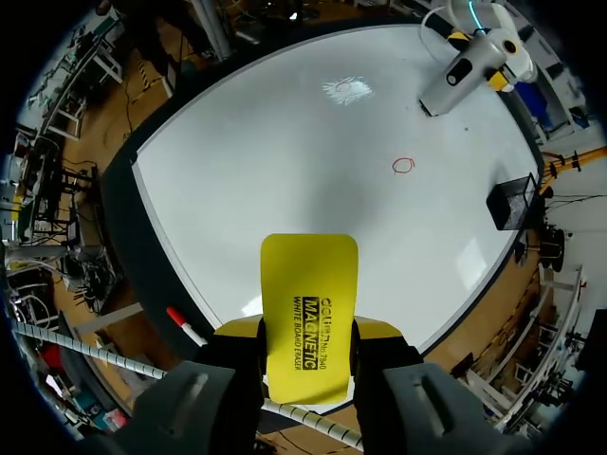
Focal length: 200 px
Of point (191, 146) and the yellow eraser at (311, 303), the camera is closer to the yellow eraser at (311, 303).
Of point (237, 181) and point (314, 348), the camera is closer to point (314, 348).
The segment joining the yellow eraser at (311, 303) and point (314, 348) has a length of 2.6 centimeters.
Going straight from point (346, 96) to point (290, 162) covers 14.8 centimeters.
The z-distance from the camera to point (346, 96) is 25.9 centimeters.
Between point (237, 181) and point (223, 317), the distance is 19.2 centimeters.
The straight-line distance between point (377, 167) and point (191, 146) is 28.4 centimeters.
